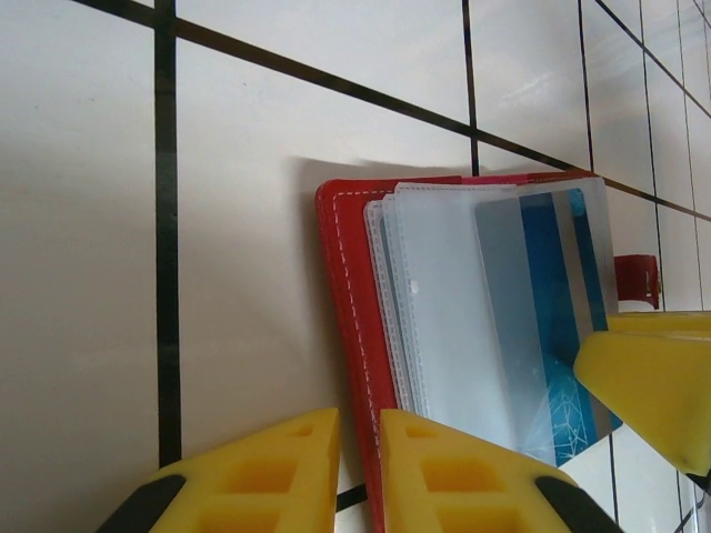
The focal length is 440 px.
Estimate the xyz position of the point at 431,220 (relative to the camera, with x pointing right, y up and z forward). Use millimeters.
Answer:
(19, 12, 109)

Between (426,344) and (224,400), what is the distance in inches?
1.87

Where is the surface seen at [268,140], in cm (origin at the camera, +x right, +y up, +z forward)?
(-1.8, 2.8, 9.5)

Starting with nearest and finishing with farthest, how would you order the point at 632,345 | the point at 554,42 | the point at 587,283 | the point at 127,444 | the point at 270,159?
the point at 127,444 → the point at 270,159 → the point at 632,345 → the point at 587,283 → the point at 554,42

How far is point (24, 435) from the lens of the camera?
6.4 centimetres

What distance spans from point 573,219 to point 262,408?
12.0 cm

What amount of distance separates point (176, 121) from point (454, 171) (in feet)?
0.282

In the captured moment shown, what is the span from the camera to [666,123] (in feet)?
1.004

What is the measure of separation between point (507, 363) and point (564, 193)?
0.212 ft

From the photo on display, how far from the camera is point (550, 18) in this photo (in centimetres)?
19.3

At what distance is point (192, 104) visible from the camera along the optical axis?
84mm

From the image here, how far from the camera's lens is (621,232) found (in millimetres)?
231

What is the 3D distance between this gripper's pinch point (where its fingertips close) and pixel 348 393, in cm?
1.2

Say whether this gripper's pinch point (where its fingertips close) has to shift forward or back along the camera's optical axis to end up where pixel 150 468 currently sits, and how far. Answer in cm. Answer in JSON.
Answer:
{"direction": "back", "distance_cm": 1.9}

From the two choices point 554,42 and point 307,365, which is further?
point 554,42

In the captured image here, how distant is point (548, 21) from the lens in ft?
0.627

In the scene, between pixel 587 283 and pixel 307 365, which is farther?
pixel 587 283

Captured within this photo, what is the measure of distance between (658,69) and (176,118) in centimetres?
34.6

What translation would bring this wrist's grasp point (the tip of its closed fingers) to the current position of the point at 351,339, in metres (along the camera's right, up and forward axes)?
(-0.002, 0.019, 0.000)

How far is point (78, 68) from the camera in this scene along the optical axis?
7.2 centimetres

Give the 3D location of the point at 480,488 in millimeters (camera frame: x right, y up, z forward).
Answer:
(20, -35, 70)

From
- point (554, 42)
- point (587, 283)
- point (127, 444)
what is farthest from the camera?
point (554, 42)

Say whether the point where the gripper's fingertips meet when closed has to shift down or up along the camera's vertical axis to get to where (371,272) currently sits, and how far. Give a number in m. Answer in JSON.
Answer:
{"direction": "up", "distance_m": 0.033}

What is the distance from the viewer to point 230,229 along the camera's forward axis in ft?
0.288

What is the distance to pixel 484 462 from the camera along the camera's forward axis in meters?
0.069

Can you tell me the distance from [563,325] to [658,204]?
0.197 metres
